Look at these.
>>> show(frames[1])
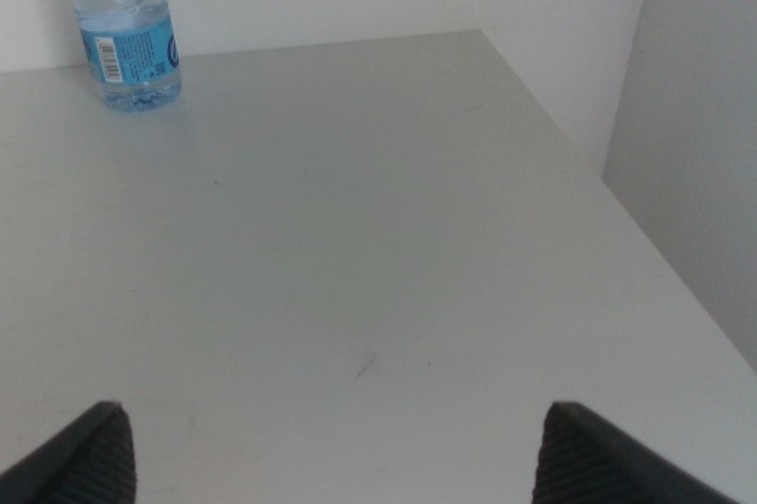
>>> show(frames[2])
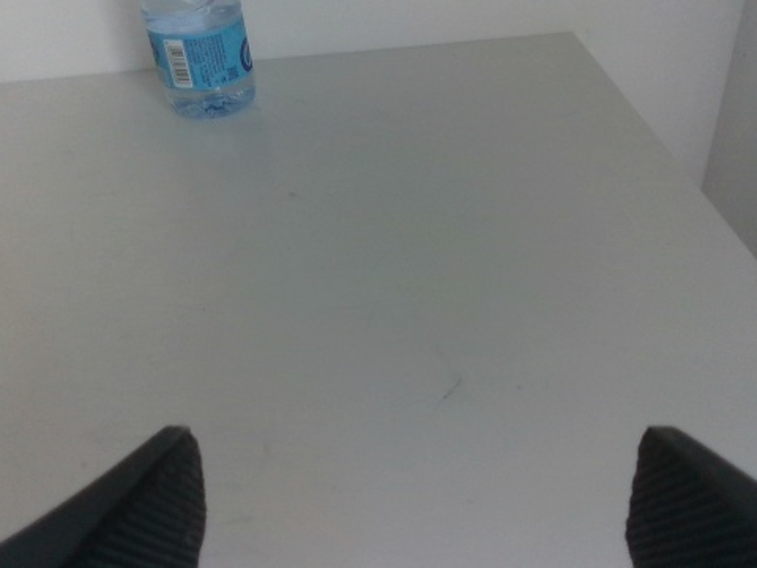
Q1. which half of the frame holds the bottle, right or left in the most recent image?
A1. Left

